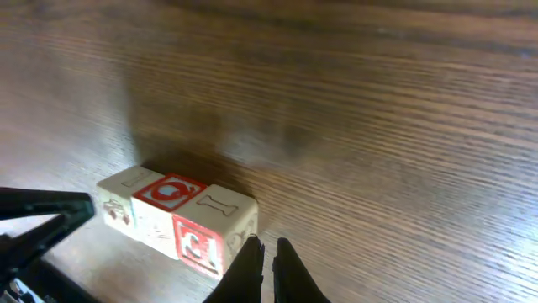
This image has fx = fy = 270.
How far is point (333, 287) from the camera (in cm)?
13.5
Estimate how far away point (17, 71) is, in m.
0.221
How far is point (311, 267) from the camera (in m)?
0.138
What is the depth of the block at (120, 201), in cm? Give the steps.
Actual span: about 3.8 cm
Opposite edges: (111, 226), (135, 166)
Span in pixels = sqrt((135 - 111)^2 + (226 - 166)^2) = 65 px
Depth = focal length * actual span / span in pixels = 270 * 3.8 / 65 = 15.8 cm
